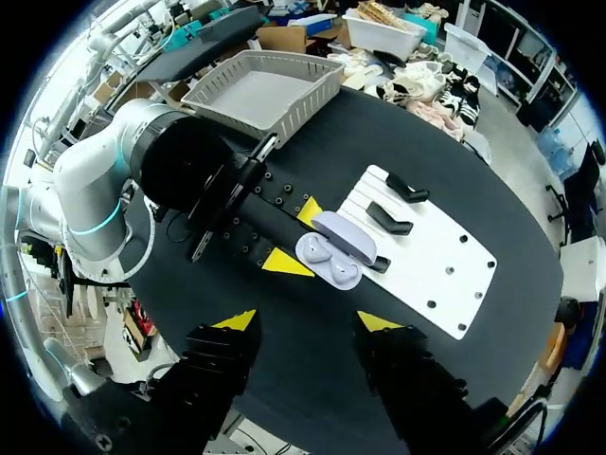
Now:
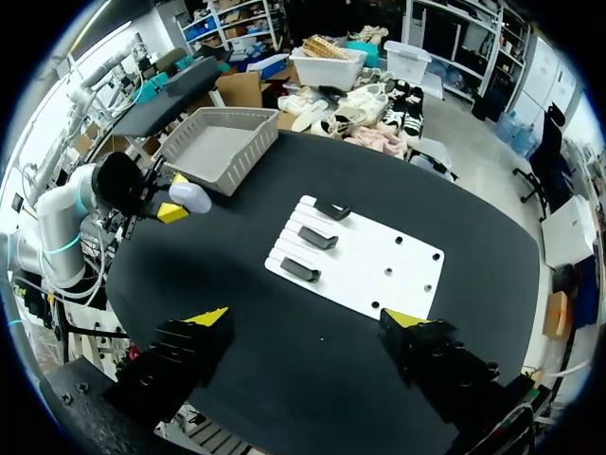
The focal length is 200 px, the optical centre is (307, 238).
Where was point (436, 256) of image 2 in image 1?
[491, 264]
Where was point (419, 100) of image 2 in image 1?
[475, 89]
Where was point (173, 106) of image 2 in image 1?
[208, 51]
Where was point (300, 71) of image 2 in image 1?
[353, 32]
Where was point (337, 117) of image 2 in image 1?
[395, 85]
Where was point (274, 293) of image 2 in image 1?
hidden
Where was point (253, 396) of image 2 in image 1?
[280, 385]
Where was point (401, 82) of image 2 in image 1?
[460, 67]
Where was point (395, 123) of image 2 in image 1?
[452, 107]
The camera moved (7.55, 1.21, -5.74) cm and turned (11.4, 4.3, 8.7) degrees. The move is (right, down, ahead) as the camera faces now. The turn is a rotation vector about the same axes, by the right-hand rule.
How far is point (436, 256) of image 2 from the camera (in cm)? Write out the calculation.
In image 1: (491, 264)
Lens distortion: too large to triangulate
Estimated depth ~ 30.5 cm
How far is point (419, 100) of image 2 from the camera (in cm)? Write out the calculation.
In image 1: (475, 89)
Lens distortion: too large to triangulate
Estimated depth ~ 77.8 cm
